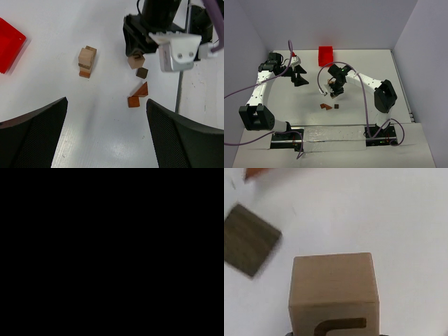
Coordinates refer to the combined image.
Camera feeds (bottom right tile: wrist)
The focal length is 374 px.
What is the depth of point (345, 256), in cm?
14.2
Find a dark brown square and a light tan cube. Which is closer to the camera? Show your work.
Dark brown square: pixel (244, 239), depth ~ 20.4 cm
Light tan cube: pixel (334, 298), depth ~ 12.9 cm
Depths: 12.9 < 20.4
Closer: light tan cube
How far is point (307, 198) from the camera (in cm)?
21.1
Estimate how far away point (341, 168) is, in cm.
20.6
